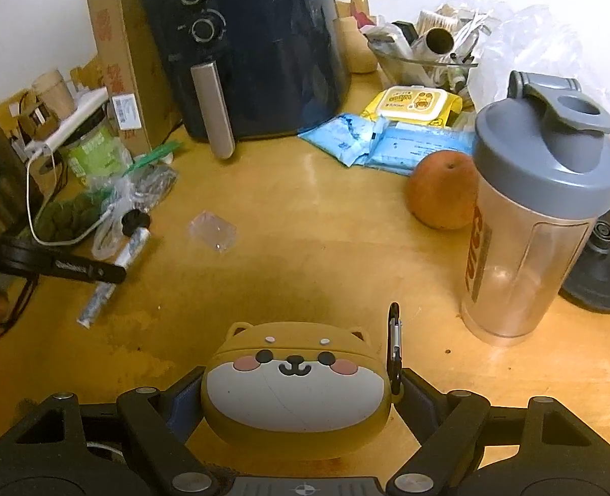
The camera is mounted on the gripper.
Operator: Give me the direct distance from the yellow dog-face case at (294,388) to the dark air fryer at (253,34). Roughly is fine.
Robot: Around 18 inches, point to point.
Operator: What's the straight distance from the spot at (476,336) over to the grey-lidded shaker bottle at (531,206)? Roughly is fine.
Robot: About 6 inches.
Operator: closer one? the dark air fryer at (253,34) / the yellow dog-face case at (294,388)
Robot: Looks like the yellow dog-face case.
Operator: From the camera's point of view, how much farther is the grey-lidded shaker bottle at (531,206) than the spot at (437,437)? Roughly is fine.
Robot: About 4 inches.
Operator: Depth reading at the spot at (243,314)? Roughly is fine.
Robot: I'd estimate 13 inches.
